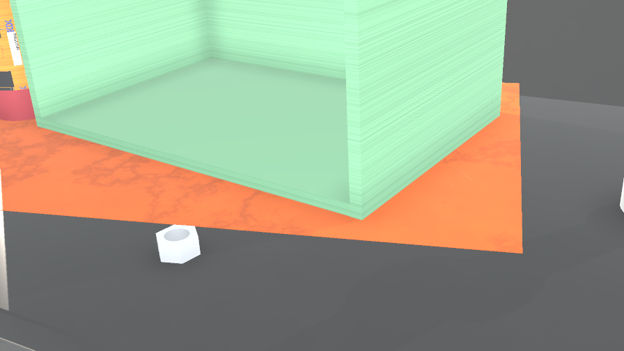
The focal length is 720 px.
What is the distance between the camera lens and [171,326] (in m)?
0.50

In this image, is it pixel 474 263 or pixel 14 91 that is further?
pixel 14 91

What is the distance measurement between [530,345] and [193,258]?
26.7 centimetres

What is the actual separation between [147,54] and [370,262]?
0.56 metres

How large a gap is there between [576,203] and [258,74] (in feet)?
1.64

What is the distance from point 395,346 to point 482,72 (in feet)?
1.31

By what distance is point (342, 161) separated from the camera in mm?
714

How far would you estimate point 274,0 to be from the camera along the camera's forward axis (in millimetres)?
980

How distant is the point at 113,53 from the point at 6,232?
0.37 metres

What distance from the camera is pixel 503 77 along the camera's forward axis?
115.5 centimetres

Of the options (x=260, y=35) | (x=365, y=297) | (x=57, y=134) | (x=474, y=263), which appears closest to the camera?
(x=365, y=297)

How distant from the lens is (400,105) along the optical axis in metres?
0.64

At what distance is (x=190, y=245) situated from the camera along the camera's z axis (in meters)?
0.58

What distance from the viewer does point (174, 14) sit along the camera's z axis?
1.01 m

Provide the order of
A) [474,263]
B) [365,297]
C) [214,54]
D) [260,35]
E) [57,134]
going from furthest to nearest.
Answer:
[214,54] > [260,35] > [57,134] > [474,263] > [365,297]

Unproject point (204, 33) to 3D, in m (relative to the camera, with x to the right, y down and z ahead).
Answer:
(-0.159, -0.210, 1.070)

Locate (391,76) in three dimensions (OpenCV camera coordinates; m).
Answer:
(0.068, -0.085, 0.617)

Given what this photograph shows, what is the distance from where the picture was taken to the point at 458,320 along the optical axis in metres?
0.49

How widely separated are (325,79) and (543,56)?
1.221 ft

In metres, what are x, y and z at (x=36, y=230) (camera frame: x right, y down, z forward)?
(-0.244, 0.049, 0.641)

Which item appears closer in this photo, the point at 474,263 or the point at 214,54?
the point at 474,263

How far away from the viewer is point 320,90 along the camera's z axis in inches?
36.25

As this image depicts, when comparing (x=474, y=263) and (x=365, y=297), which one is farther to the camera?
(x=474, y=263)
